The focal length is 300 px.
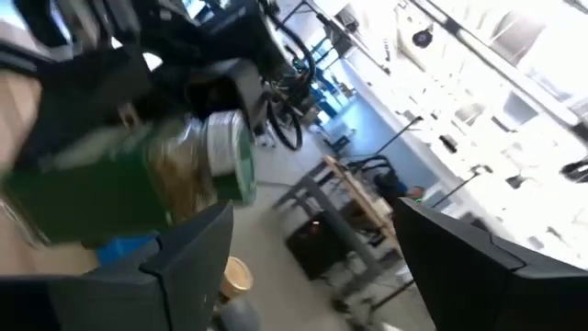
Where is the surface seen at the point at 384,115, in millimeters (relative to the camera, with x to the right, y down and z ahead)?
(1377, -733, 4531)

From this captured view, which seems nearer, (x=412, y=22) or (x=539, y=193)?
(x=539, y=193)

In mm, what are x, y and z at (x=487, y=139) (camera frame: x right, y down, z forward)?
(2538, -321, 3892)

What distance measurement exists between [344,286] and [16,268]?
3057 mm

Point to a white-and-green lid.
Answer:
(230, 157)

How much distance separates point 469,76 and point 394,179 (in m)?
1.850

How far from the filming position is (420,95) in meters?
4.415

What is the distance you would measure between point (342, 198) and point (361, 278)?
2.755ft

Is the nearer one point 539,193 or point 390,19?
point 539,193

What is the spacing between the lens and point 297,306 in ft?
7.771

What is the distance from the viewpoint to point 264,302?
2097mm

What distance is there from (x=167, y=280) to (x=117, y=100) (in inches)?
5.41

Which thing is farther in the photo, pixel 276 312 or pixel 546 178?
pixel 546 178

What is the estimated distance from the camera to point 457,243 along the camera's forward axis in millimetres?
74

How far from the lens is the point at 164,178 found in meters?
0.123

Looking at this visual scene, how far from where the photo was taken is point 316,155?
487.1cm

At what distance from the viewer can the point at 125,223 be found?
13.2 cm

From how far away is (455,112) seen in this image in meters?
4.182
